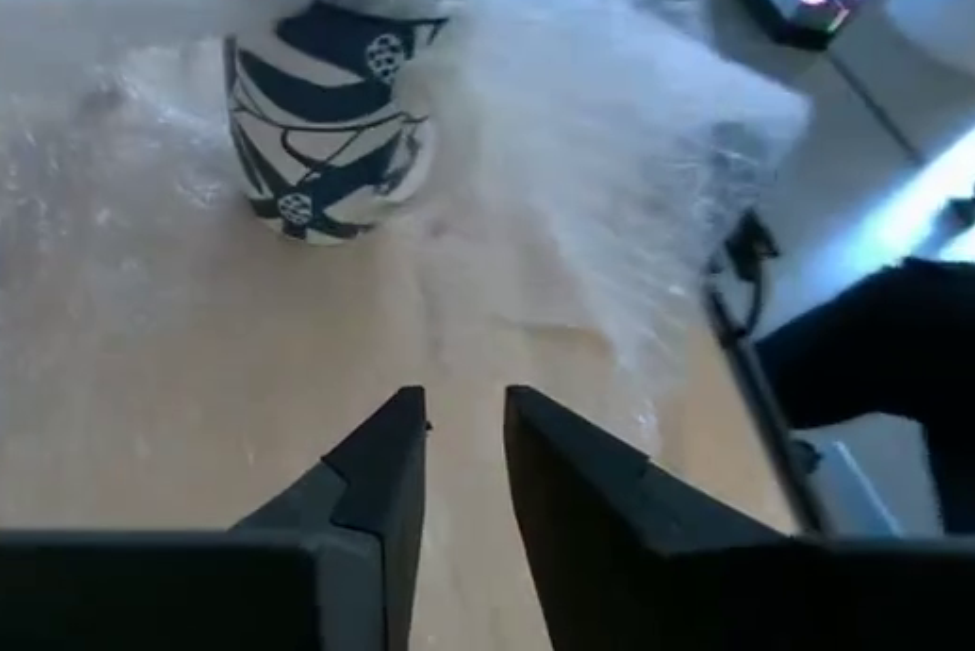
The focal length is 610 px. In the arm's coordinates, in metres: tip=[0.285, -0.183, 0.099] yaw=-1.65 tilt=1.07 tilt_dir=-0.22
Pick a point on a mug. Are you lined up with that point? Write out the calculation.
Mug: pixel (332, 148)
Spot straight below the gripper: (360, 584)
Offset right in the picture ≈ -0.027 m
Offset up in the picture ≈ 0.109 m
Picture right, in the arm's axes = (cos(yaw), sin(yaw)) = (cos(-1.65), sin(-1.65)) = (-0.079, -0.997)
Picture up, in the arm's axes = (-sin(yaw), cos(yaw)) = (0.997, -0.079)
Move = offset right × picture right + offset up × picture up = -0.027 × (-0.079, -0.997) + 0.109 × (0.997, -0.079) = (0.111, 0.018) m
Goal = tip + move = (0.285, -0.183) + (0.111, 0.018) = (0.396, -0.165) m
Length of the move = √(0.111² + 0.018²) = 0.112 m
Lined up (within 0.02 m)? 0.112 ≥ 0.02, so no
